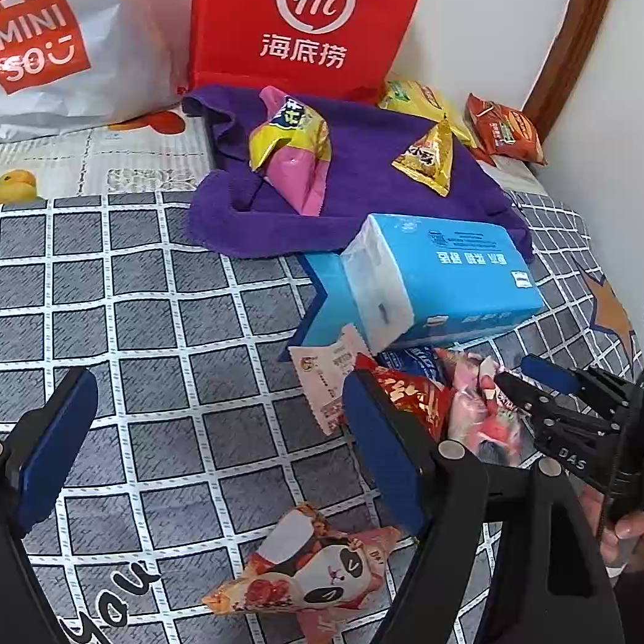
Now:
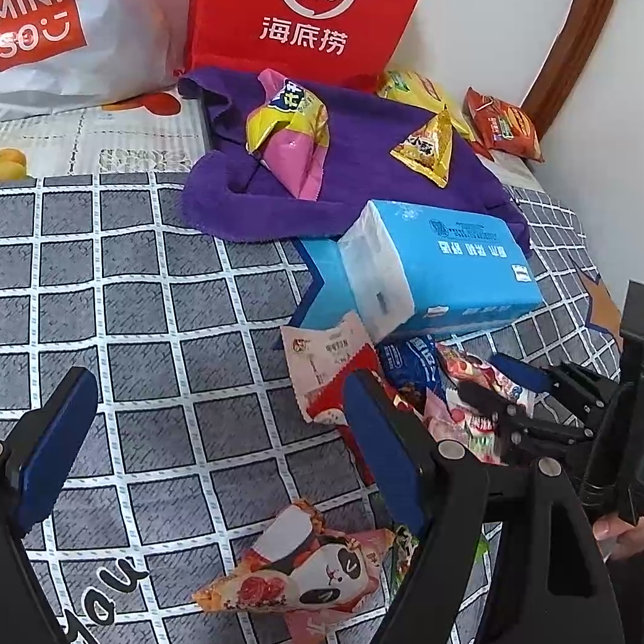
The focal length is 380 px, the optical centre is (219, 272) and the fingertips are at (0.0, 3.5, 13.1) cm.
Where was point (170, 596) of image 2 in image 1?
[181, 598]
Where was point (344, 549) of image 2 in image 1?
[346, 549]
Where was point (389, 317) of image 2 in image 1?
[391, 327]
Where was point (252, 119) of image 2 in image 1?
[254, 137]
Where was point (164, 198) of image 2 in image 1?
[170, 217]
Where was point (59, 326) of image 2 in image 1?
[73, 342]
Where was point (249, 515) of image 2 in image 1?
[257, 520]
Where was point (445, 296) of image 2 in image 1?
[445, 305]
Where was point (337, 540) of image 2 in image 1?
[339, 541]
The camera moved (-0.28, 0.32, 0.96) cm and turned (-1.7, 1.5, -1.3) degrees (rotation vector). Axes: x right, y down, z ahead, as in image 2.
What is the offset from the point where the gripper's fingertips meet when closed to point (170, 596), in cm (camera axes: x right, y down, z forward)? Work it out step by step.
Same point in image 1: (181, 598)
Lens distortion: too large to triangulate
Depth ~ 13.4 cm
Right of the camera ~ -2.4 cm
Down from the camera ~ 15.8 cm
Offset = (right, down, depth) - fingertips = (-2.4, 15.8, 13.4) - (0.0, 3.5, 13.1) = (-2.4, 12.3, 0.3) cm
Between the fingers? no
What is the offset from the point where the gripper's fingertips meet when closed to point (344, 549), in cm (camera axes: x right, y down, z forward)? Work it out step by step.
Same point in image 1: (346, 549)
Lens distortion: noticeable, but triangulation still works here
With the camera's turn undone = (346, 549) rotated by (1.7, -1.5, 1.3) degrees = (327, 533)
Disparity in x = 327 - 344 = -17 px
Pixels from centre = 327 - 219 = 108 px
Depth = (focal length * move right - pixels from centre * move ahead) / disparity = (380 * (-0.28) - 108 * 0.96) / (-17) = (-106.4 - 103.68) / (-17) = -210.08 / (-17) = 12.4 cm
Right of the camera ~ 5.3 cm
Down from the camera ~ 11.8 cm
Offset = (right, down, depth) - fingertips = (5.3, 11.8, 12.4) - (0.0, 3.5, 13.1) = (5.3, 8.3, -0.7) cm
Between the fingers? no
